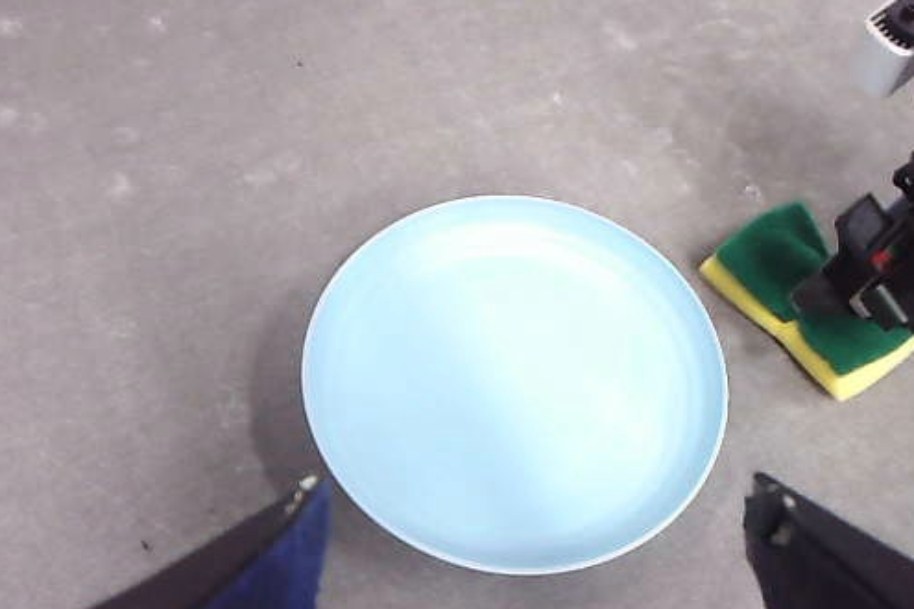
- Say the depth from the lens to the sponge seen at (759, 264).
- 17.6 in
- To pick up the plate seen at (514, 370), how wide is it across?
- 8.0 in
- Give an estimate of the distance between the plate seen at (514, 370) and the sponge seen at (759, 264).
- 5.7 in
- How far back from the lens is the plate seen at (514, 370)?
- 16.6 in
